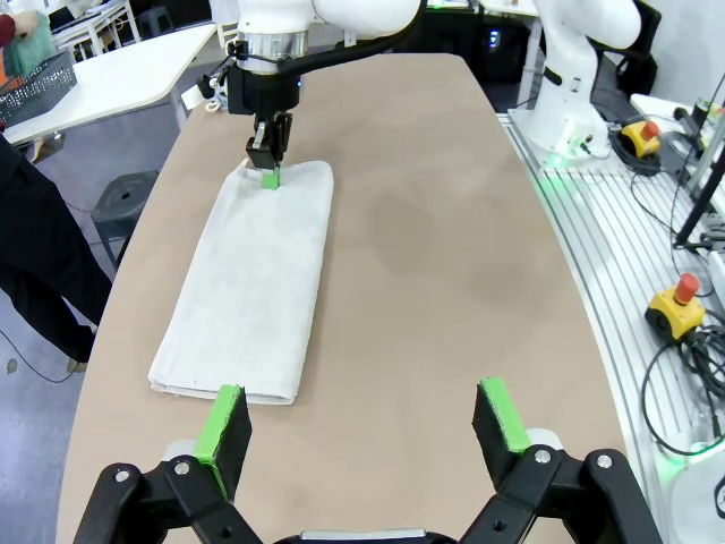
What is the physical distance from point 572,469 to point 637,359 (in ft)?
1.931

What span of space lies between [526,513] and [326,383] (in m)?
0.337

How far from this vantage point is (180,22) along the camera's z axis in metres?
3.429

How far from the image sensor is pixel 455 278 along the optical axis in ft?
1.545

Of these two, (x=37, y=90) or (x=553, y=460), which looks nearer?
(x=553, y=460)

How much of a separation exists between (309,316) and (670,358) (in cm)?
57.3

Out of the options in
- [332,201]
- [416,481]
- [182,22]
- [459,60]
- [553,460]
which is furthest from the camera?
[182,22]

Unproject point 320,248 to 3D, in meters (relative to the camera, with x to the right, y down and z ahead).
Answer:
(-0.051, -0.038, 0.506)

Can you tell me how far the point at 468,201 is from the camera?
1.808 ft

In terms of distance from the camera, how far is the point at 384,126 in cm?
67.4

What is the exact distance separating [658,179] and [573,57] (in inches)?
15.32

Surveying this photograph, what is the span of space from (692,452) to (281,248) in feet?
2.094

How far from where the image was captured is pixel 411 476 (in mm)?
339

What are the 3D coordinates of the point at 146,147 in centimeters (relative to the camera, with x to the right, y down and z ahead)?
(-136.8, -83.6, 228.6)

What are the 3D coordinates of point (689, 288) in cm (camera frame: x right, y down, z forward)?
(50.3, 1.4, 48.9)

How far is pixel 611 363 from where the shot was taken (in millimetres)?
537

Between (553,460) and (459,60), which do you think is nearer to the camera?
(553,460)

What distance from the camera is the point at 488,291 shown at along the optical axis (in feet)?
1.498

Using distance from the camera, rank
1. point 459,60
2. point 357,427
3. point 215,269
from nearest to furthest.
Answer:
point 357,427, point 215,269, point 459,60

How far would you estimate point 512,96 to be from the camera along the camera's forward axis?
2200 mm

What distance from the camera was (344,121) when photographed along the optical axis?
2.260 ft

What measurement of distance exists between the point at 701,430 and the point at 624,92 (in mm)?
3082

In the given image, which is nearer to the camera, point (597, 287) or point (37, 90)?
point (597, 287)
